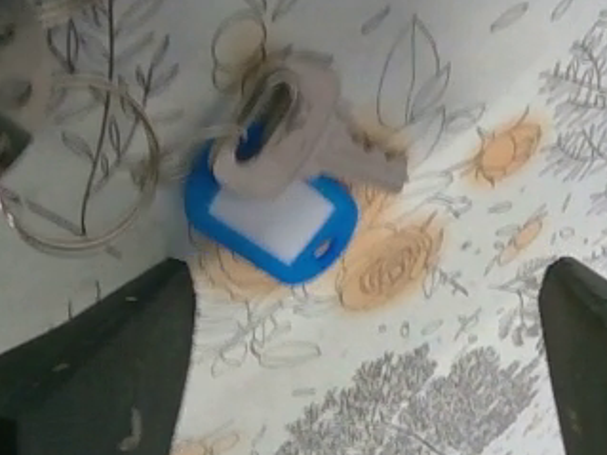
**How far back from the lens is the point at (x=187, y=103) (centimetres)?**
12.5 cm.

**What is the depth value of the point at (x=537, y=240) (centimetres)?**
23.3 cm.

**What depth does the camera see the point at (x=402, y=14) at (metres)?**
0.137 m.

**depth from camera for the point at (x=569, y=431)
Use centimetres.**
12.6 cm.

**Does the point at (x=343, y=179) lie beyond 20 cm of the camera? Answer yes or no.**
No.

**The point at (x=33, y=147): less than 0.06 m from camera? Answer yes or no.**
No.

